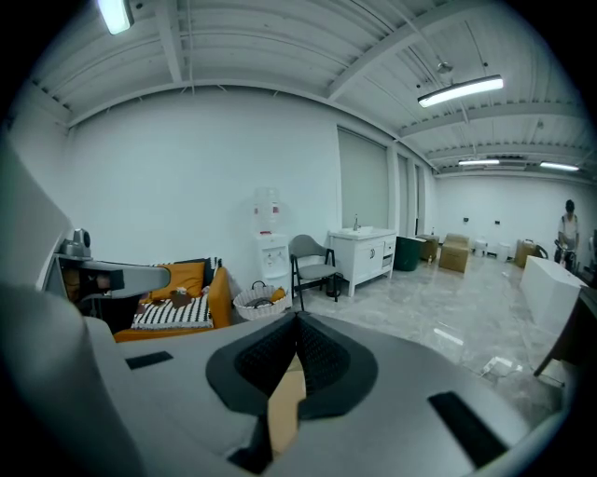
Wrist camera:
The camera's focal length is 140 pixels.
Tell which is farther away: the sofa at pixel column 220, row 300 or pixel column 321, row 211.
Pixel column 321, row 211 is the farther one.
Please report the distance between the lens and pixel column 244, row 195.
142.5 cm from the camera.
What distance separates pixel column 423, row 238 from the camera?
The depth is 267.8 cm.
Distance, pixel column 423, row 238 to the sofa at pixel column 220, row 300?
I get 395.0 cm.
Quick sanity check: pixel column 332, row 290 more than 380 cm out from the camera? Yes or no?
No
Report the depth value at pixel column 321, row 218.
Depth: 186.3 cm.
